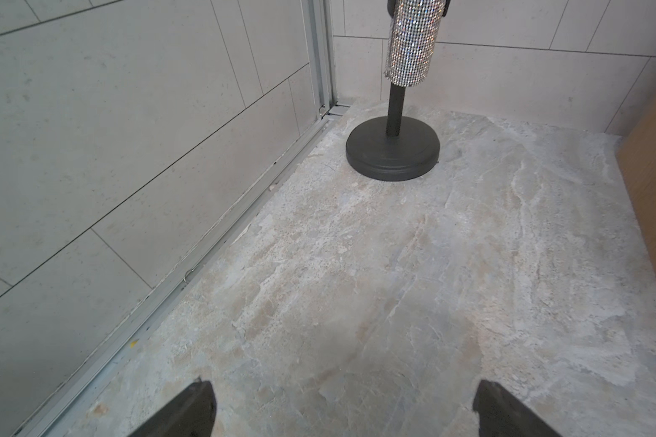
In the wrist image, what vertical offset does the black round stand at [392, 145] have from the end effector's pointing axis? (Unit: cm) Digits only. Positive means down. -1.7
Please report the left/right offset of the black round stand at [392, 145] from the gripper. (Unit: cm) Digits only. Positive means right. +5.1
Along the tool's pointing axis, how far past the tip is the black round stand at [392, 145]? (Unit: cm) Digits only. 27.3
